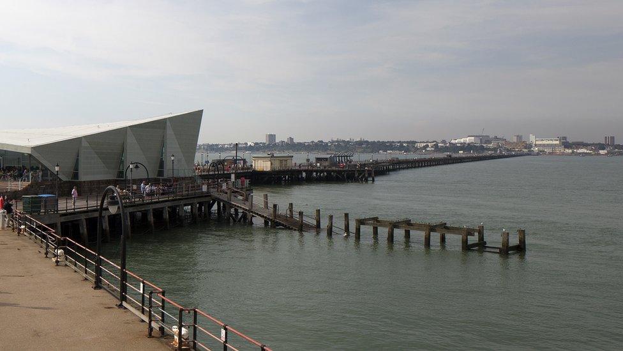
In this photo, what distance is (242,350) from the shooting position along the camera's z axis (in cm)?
1719

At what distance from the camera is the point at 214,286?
2478 centimetres

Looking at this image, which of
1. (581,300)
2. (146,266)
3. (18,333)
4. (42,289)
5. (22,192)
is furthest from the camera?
(22,192)

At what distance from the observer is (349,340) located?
1845 cm

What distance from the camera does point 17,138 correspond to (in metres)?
48.3

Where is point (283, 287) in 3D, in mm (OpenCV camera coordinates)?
(-1263, 5083, 24953)

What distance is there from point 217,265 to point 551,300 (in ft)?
54.0

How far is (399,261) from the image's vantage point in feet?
102

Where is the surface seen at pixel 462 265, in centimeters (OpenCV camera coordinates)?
(828, 490, 3009)

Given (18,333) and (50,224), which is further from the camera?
(50,224)

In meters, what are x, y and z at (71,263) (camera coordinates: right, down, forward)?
(-9.29, 3.42, 21.27)

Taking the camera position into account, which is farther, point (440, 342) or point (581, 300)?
point (581, 300)

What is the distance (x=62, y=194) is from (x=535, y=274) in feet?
113

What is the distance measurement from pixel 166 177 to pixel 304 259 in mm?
25649

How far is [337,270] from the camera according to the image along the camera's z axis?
94.3ft

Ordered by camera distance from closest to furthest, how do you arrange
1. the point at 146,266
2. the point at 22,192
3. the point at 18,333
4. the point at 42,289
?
the point at 18,333 → the point at 42,289 → the point at 146,266 → the point at 22,192

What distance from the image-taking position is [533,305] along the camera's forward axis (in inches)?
897

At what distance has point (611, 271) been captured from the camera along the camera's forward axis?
28.9m

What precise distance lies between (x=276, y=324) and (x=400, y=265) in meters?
12.1

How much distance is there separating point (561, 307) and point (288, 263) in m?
13.9

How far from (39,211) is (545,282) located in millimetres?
27250

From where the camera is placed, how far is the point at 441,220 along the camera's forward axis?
48.8 m

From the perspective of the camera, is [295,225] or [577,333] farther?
[295,225]
